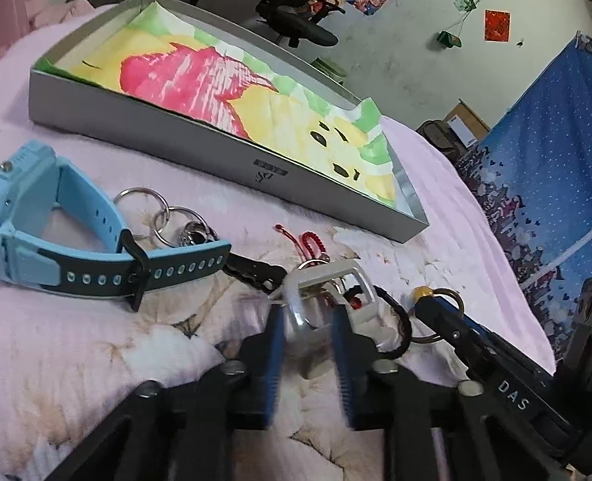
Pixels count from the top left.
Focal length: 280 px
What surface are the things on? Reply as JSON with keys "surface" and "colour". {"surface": "tabletop or cloth-like surface", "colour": "pale pinkish white"}
Can you estimate how far the point at (335, 289) is from the spot at (178, 270)? Around 7.5 cm, point to point.
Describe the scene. A black gripper reaches over a pale, pinkish surface towards a jumble of small items, including metal rings and a clear or silvery piece. A light blue and black watch-like band lies on the left, and a grey tray or box with a colourful inside sits behind. A chair and a blue patterned cloth are in the background.
I'd like to know the distance between the spot at (222, 168) and the spot at (399, 217). Around 15.6 cm, point to point.
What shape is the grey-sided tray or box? It is rectangular.
please estimate depth for the point at (335, 289) Looks like 13.9 cm.
I'd like the distance from the camera to the spot at (469, 306). I'd estimate 28.6 cm.
